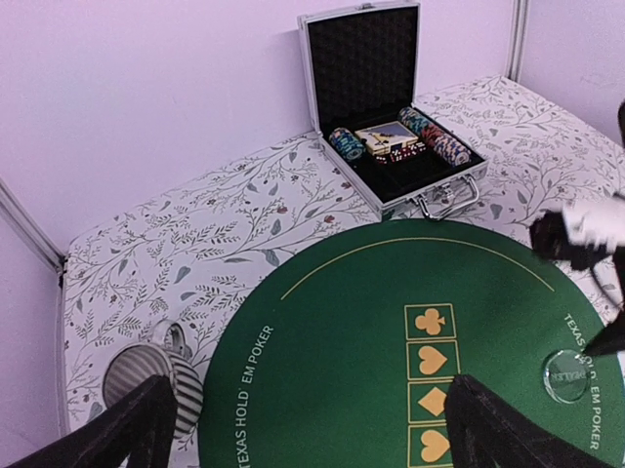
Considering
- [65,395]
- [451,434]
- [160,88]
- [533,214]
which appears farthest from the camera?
[160,88]

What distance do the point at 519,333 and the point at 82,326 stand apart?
1.880ft

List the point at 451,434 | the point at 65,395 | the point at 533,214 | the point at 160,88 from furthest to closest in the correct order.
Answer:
the point at 160,88 → the point at 533,214 → the point at 65,395 → the point at 451,434

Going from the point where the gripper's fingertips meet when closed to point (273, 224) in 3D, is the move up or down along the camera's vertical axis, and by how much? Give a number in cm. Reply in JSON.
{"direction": "up", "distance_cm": 5.9}

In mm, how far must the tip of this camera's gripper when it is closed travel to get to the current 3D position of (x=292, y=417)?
241

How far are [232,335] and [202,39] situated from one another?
421mm

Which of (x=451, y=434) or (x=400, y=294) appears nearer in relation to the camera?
(x=451, y=434)

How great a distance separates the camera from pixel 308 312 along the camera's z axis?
37.2 cm

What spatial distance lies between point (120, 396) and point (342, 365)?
234mm

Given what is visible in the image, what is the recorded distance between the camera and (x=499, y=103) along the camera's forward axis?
2.084 ft

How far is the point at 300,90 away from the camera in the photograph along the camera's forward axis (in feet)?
1.848

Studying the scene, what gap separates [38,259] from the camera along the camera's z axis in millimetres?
477

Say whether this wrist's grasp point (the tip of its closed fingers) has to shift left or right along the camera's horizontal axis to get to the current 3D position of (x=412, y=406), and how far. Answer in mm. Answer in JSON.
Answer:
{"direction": "right", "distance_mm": 100}

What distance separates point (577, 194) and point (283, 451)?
1.859 feet

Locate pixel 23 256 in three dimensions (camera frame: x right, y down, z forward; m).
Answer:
(-0.500, 0.048, 0.434)

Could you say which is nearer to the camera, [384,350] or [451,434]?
[451,434]

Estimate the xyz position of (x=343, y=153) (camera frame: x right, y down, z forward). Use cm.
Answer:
(5.4, -12.1, 52.0)

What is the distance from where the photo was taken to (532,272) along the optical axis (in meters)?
0.354

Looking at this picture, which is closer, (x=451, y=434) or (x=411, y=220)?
(x=451, y=434)

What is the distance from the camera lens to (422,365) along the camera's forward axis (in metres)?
0.310

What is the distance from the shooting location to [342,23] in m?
0.418

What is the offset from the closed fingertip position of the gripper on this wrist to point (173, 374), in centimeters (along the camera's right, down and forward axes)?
(-12.4, 8.1, 17.2)

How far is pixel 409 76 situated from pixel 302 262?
15.28 inches

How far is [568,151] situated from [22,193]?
3.301ft

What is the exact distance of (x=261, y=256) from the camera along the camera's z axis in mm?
439

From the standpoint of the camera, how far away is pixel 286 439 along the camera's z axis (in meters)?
0.279

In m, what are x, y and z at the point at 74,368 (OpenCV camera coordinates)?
(-0.321, 0.190, 0.351)
